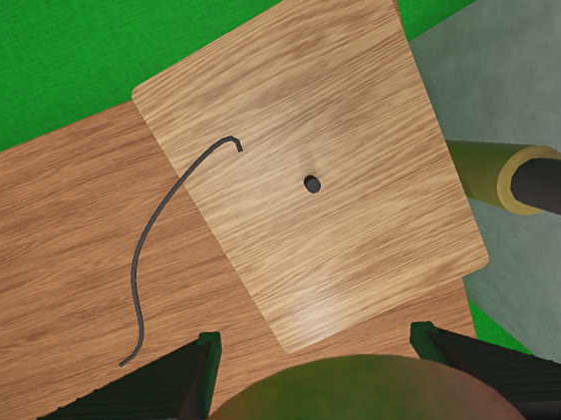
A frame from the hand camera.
Prompt: Along the viewing direction, how far away is the cap @ [312, 183]? A rough figure will do.
Response: The estimated depth of the cap @ [312, 183] from the camera is 362 millimeters.

Prompt: Judging from the image, how far is the cap @ [312, 183] from the surface at [178, 135]? A rough figure will do.
Response: The cap @ [312, 183] and the surface at [178, 135] sit about 180 millimeters from each other.

Prompt: Could you work out the distance between the surface at [253, 114] and the surface at [152, 331]? A rough figure will do.
Response: Going straight from the surface at [253, 114] to the surface at [152, 331] covers 348 millimeters.

Prompt: Estimate depth: the surface at [253, 114]. A rough figure will do.
Response: The camera sees the surface at [253, 114] at a depth of 367 millimeters.

Prompt: Can you estimate how far the surface at [449, 44] is from the surface at [405, 183]? A rough figure will do.
Response: The surface at [405, 183] and the surface at [449, 44] sit about 651 millimeters from each other.

